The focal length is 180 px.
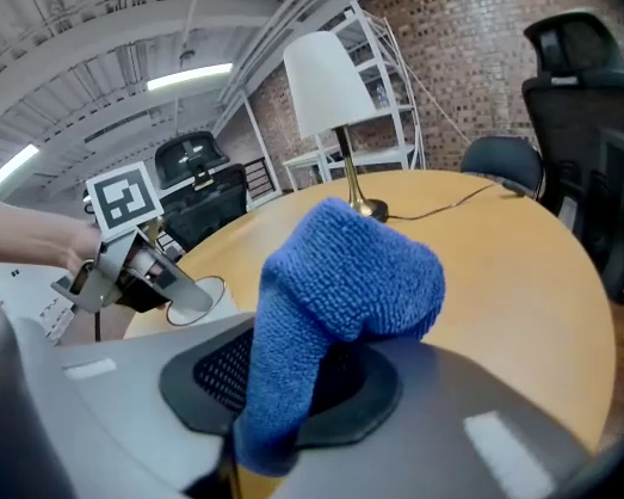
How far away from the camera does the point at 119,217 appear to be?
108mm

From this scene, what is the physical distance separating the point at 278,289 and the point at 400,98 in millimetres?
2310

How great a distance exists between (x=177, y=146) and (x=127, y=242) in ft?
2.276

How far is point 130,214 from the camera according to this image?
0.381ft

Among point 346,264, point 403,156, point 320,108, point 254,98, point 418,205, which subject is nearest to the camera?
point 346,264

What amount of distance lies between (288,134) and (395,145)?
200.1 cm

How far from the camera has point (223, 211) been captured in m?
0.885

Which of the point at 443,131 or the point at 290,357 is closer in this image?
the point at 290,357

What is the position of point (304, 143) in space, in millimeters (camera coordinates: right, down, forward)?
(-85, -1827, 2798)

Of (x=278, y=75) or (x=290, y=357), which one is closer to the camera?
(x=290, y=357)

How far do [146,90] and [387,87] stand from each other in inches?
144.30

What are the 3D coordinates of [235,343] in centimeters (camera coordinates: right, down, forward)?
(-3.2, 4.3, 7.2)

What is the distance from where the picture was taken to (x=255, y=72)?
228.3 centimetres

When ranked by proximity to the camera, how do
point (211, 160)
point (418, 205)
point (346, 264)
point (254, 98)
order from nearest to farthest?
point (346, 264) < point (418, 205) < point (211, 160) < point (254, 98)

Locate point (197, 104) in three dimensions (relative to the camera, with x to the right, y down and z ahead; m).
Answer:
(-2.486, -3.211, 2.714)

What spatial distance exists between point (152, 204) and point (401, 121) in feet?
7.628

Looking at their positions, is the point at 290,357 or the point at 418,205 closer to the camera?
the point at 290,357

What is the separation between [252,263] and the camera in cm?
38.7

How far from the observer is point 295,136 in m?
2.828

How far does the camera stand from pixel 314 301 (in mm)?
65

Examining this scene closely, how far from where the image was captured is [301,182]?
3408mm

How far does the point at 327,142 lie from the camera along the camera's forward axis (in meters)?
2.476
